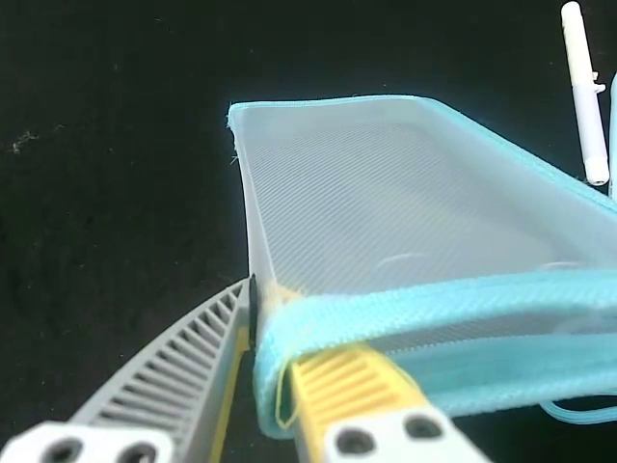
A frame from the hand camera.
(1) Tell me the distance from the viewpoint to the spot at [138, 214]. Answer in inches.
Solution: 12.5 in
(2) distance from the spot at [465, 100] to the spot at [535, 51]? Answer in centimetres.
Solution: 7.0 cm
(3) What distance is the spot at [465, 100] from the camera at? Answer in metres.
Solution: 0.317 m
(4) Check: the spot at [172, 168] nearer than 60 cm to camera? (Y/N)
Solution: Y
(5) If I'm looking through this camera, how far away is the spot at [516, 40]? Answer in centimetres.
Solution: 33.6 cm
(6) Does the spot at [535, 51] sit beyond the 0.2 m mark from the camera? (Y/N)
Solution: Y
